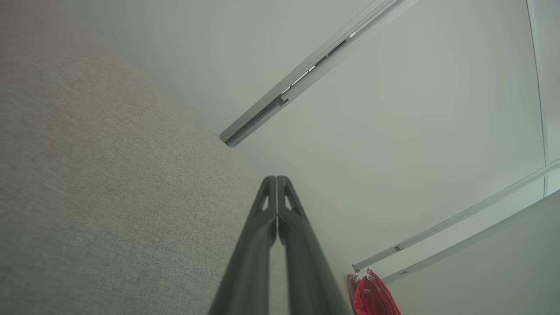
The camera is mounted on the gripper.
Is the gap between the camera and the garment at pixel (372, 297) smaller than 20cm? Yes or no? no
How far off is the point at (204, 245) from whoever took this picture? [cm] It's 23.0cm away.
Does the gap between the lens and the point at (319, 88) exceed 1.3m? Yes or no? no
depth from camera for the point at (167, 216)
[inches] Depth: 8.4in.
